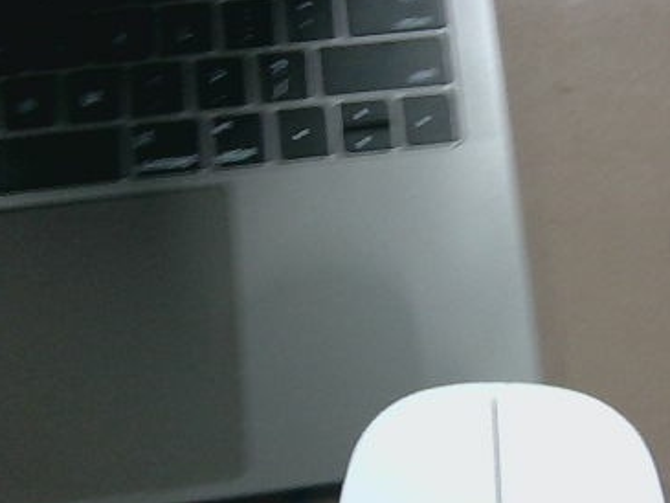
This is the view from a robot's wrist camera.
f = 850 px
* **Euclidean distance the point at <382, 114> to the point at <522, 118> (centimetres):** 4.5
* **the point at <153, 140> range from camera (centimetres):** 26.6
* **range the point at <142, 26> to the point at <153, 140> (centimetres):** 3.7
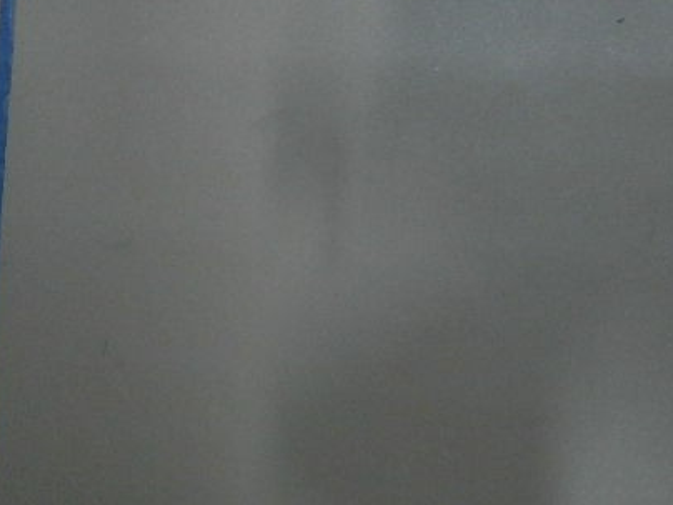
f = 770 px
* **Euclidean distance the point at <174, 502> to the point at <210, 192> (centimetres):** 14.7
* **the point at <398, 485> range from camera (centimetres):** 34.9
* **range the point at <52, 327> to the point at <438, 97> (centimetres):** 21.6
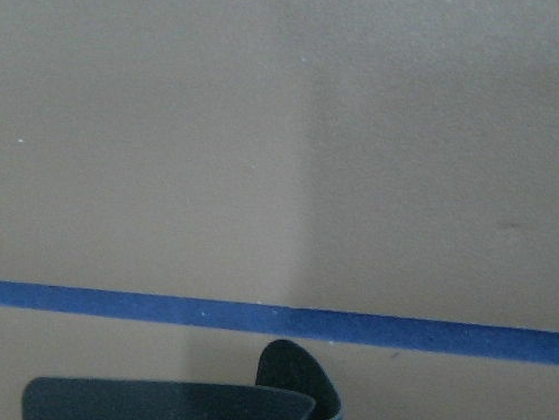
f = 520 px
* **Euclidean distance the point at <450, 372> to the point at <539, 71> (centimetres):** 9.6
* **the point at <333, 0> range from camera (centimetres):** 17.4
* **range the point at <37, 341> to the point at <72, 118> (centimetres):** 8.9
